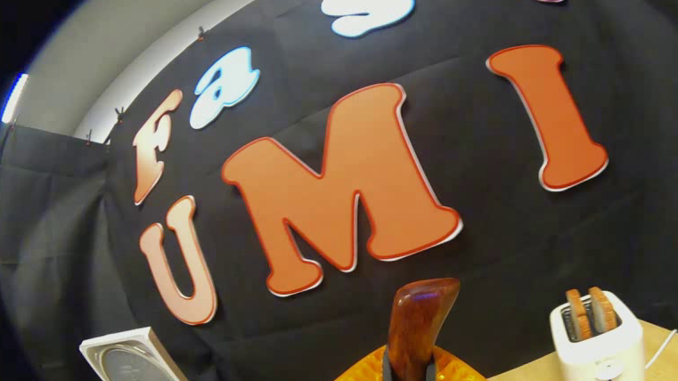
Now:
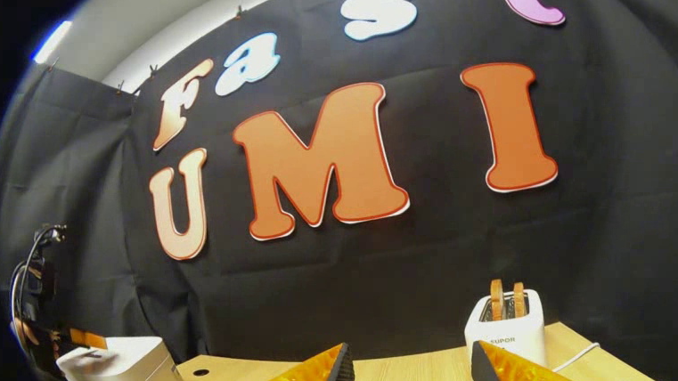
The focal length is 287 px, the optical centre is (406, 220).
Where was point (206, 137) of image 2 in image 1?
[190, 181]
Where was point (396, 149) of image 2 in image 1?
[432, 159]
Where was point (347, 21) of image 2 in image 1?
[332, 19]
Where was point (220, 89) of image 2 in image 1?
[195, 121]
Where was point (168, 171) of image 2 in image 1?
[156, 227]
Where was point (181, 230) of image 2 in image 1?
[186, 292]
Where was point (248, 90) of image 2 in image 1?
[228, 117]
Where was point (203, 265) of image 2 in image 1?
[221, 329]
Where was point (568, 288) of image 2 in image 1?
[630, 277]
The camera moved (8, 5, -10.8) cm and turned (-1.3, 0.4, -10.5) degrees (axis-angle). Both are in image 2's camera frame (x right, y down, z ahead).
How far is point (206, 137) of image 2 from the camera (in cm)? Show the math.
In image 1: (190, 181)
Lens distortion: too large to triangulate
Depth ~ 59.3 cm
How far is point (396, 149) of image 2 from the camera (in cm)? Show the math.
In image 1: (432, 159)
Lens distortion: too large to triangulate
Depth ~ 56.4 cm
